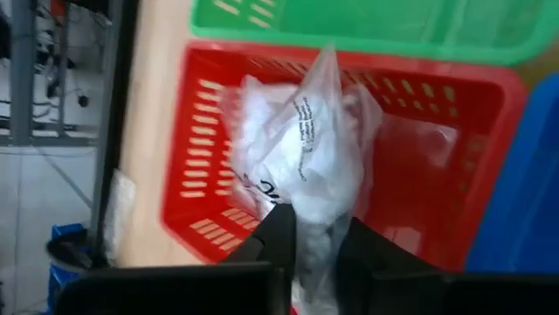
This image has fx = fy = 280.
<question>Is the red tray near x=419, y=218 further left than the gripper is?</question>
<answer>No.</answer>
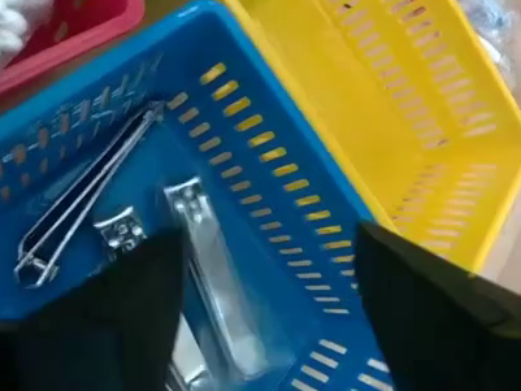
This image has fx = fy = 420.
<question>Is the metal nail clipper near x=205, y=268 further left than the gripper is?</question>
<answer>Yes.</answer>
